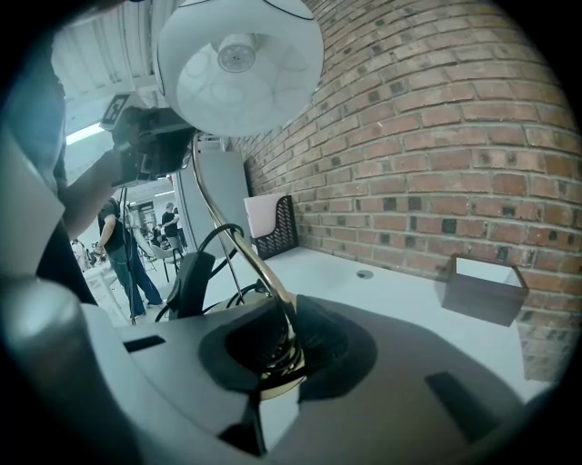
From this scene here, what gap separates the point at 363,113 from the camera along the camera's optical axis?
1.092ft

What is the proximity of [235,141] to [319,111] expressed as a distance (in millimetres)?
1115

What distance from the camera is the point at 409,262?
13.93 inches

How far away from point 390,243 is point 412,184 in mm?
199

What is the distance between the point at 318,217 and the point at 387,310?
465 millimetres

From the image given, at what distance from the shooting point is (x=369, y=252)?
46.9 centimetres

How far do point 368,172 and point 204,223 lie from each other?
1017mm

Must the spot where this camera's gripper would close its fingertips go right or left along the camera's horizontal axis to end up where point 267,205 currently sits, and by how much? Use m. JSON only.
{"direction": "left", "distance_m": 0.111}

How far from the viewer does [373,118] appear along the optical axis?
317 millimetres

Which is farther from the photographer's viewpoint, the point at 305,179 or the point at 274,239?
the point at 274,239

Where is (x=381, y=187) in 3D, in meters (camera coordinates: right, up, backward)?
(0.289, 0.139, -0.379)

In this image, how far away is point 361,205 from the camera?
453 mm

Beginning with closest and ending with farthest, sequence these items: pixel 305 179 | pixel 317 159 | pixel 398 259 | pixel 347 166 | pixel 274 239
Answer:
pixel 398 259
pixel 347 166
pixel 317 159
pixel 305 179
pixel 274 239

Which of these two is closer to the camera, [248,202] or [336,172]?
[336,172]

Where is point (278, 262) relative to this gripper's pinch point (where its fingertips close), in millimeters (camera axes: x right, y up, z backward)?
(-50, -98, -549)

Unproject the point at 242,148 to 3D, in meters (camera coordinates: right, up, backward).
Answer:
(-0.451, 0.777, -1.136)

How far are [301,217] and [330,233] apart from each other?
200mm

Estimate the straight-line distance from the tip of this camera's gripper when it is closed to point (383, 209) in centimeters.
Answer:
43.8

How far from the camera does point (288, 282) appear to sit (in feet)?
1.55

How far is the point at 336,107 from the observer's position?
39.4 centimetres

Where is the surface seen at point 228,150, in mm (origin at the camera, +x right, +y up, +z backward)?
(-751, 985, -1447)

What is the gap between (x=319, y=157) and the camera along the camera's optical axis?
533 mm

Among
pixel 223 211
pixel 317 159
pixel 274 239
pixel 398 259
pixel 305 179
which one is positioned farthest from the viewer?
pixel 223 211

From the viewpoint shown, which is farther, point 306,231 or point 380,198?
point 306,231

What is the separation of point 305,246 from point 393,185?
541mm

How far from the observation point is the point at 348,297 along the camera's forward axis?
34.6 centimetres

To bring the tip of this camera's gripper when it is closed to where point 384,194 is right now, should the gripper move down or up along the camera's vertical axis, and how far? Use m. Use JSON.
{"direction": "up", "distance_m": 0.168}
